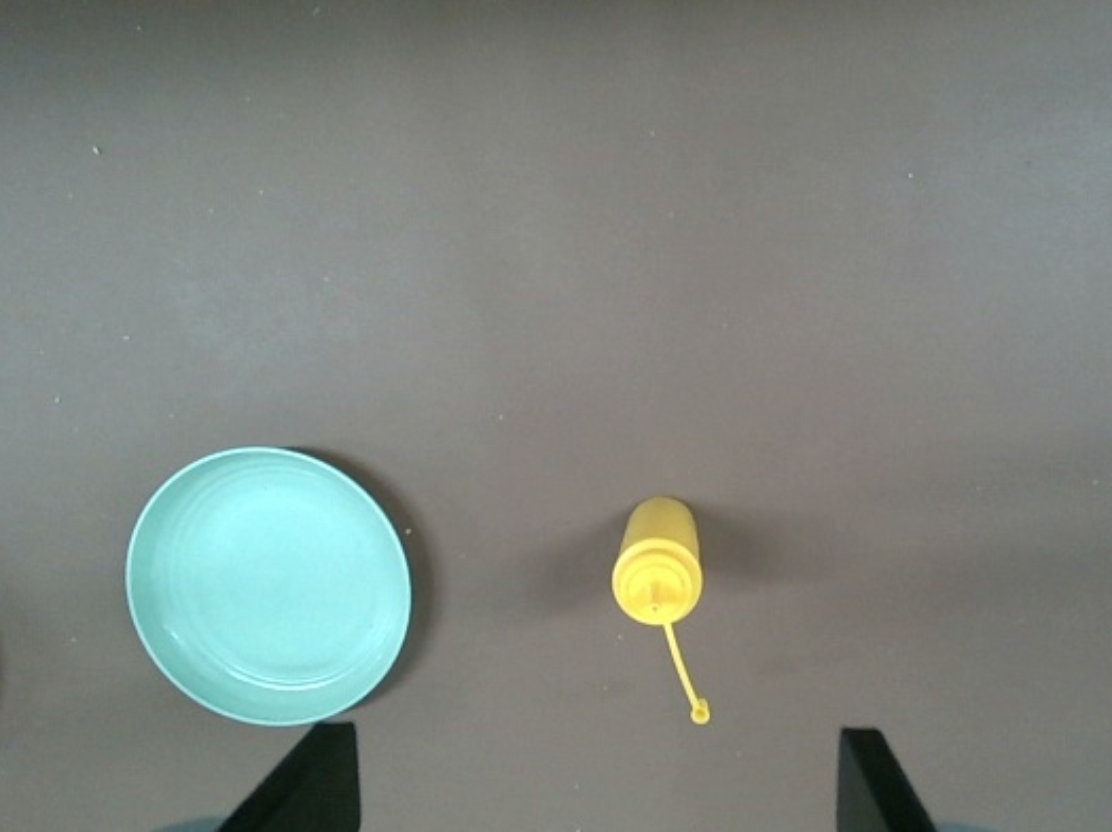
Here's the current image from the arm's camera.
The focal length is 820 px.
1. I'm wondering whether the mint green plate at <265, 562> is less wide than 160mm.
No.
